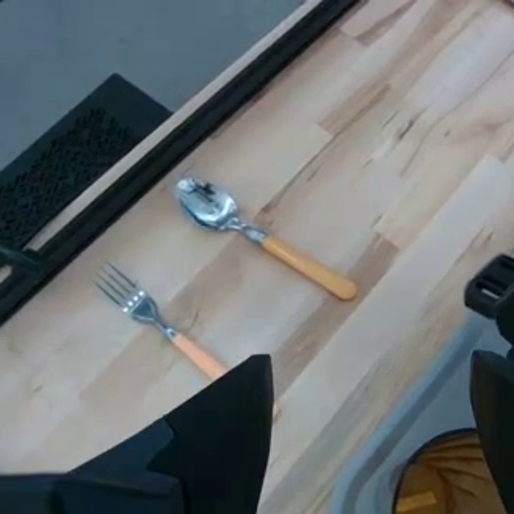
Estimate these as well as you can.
* **the spoon at pixel (206, 202) left-right relation to gripper:** Left
* **the spoon at pixel (206, 202) approach depth from fingertips:** 37.5 cm
* **the fork at pixel (116, 284) lateral offset from jaws:** Left 20.0 cm
* **forward fingertip travel left to the fork at pixel (116, 284):** 33.6 cm
